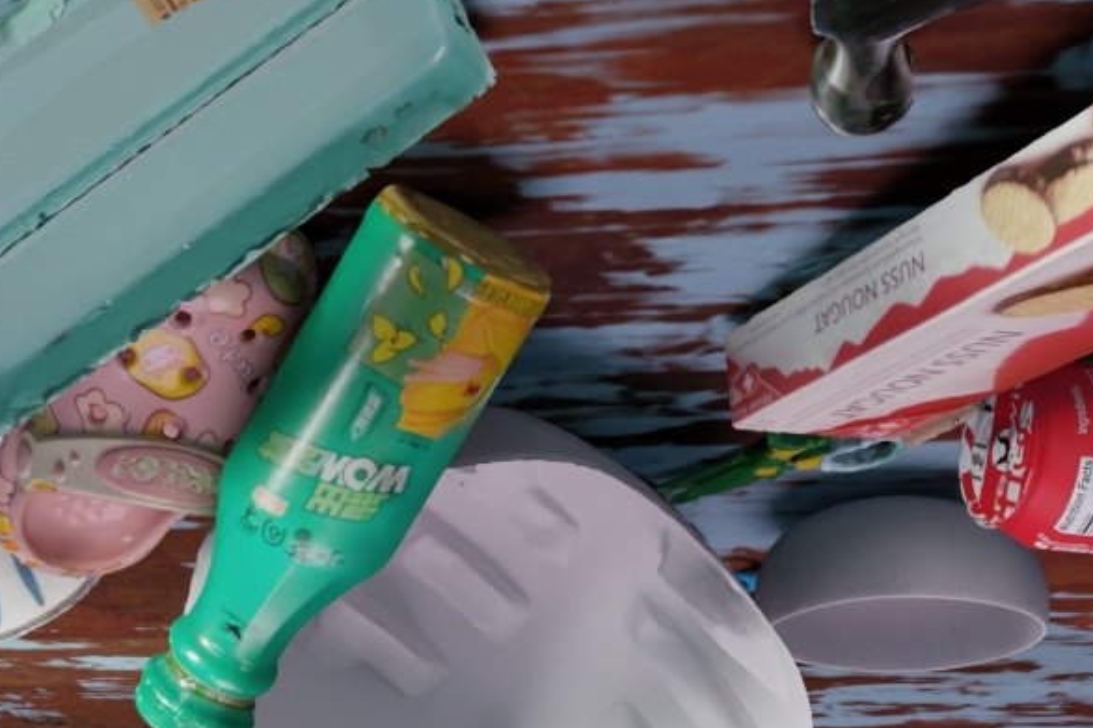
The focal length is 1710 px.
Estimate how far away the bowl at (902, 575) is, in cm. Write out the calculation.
Opposite edges: (755, 590), (1047, 588)
Actual size parallel to the image plane ~ 14.2 cm
Size in pixels = sqrt((1047 - 755)**2 + (590 - 588)**2) = 292 px
Distance from the camera = focal length * actual size / size in pixels = 1710 * 14.2 / 292 = 83.2 cm
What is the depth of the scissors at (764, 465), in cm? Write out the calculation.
Opposite edges: (656, 487), (898, 441)
Actual size parallel to the image plane ~ 11.3 cm
Size in pixels = sqrt((898 - 656)**2 + (487 - 441)**2) = 246 px
Distance from the camera = focal length * actual size / size in pixels = 1710 * 11.3 / 246 = 78.5 cm
